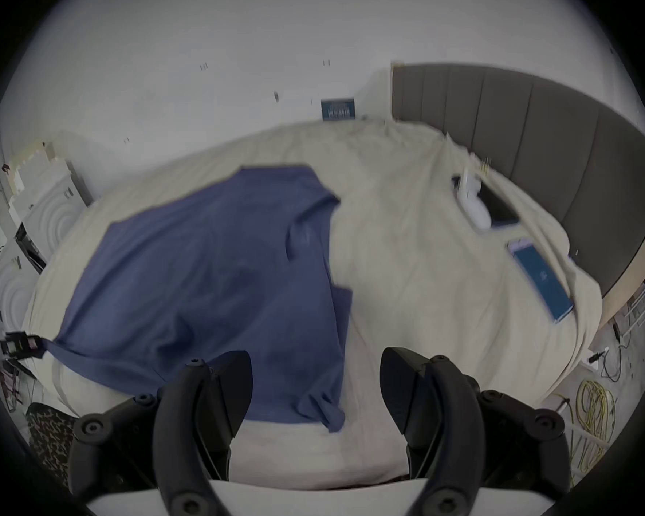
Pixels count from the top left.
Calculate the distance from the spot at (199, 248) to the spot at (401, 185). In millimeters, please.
374 millimeters
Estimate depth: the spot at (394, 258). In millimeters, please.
252 millimeters
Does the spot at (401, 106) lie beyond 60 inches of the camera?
no
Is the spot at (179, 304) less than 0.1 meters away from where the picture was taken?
no
